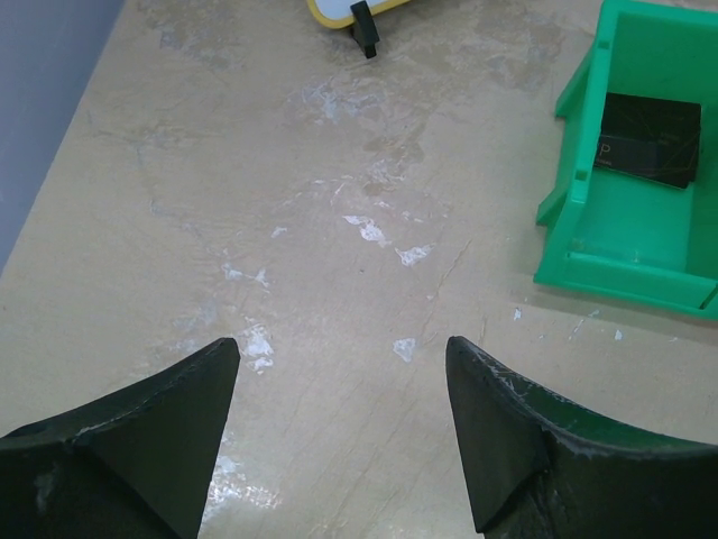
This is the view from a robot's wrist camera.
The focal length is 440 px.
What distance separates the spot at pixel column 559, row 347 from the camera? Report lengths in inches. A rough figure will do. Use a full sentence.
In this image, the depth of the spot at pixel column 559, row 347 is roughly 12 in.
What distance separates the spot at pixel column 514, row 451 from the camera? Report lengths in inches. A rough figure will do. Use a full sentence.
In this image, the depth of the spot at pixel column 514, row 451 is roughly 3 in.
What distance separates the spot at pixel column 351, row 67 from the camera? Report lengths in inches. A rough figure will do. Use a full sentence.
In this image, the depth of the spot at pixel column 351, row 67 is roughly 14 in.
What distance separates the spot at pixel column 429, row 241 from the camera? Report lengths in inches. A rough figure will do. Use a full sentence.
In this image, the depth of the spot at pixel column 429, row 241 is roughly 13 in.
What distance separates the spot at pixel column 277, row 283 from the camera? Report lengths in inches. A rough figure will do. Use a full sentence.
In this image, the depth of the spot at pixel column 277, row 283 is roughly 13 in.
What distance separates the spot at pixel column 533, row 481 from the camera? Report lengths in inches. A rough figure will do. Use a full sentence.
In this image, the depth of the spot at pixel column 533, row 481 is roughly 3 in.
